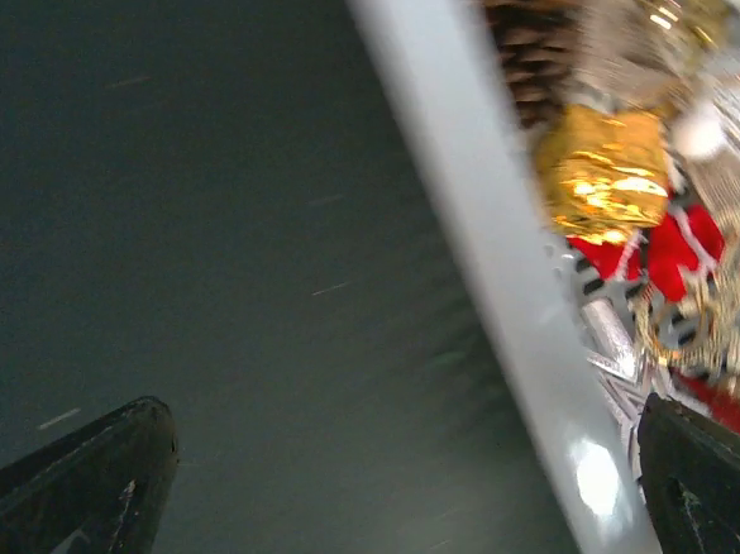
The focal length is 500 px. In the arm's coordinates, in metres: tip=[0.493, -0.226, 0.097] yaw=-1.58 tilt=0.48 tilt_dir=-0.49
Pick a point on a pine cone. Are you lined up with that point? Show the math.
Pine cone: at (531, 36)
Going straight down, the gripper lands at: (358, 341)
Offset right in the image ~ 0.060 m
Offset up in the image ~ 0.108 m
Image right, in the arm's axes = (cos(yaw), sin(yaw)) = (cos(-1.58), sin(-1.58)) = (-0.009, -1.000)
Image up, in the arm's axes = (-sin(yaw), cos(yaw)) = (1.000, -0.009)
Move = offset right * image right + offset up * image up = 0.060 * (-0.009, -1.000) + 0.108 * (1.000, -0.009) = (0.107, -0.061) m
Target = tip + move = (0.493, -0.226) + (0.107, -0.061) = (0.600, -0.287) m
Length of the move = sqrt(0.107**2 + (-0.061)**2) = 0.123 m
Lined up (within 0.02 m)? 0.123 >= 0.02, so no
